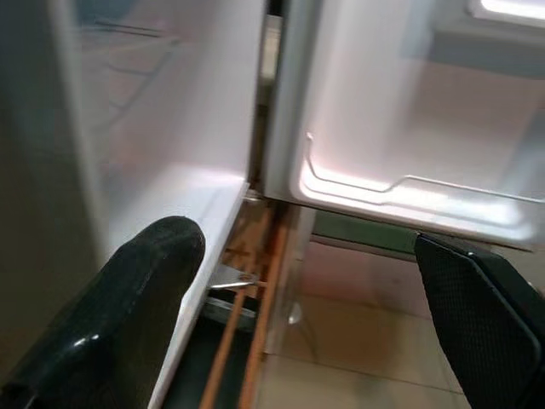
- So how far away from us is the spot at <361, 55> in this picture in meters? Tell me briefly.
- Its depth is about 0.410 metres.
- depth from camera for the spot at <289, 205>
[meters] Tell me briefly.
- Close to 0.531 metres.
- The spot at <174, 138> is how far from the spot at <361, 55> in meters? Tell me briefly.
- About 0.270 metres apart.
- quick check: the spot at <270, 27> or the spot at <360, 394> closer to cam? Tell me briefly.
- The spot at <270, 27>, by the look of it.
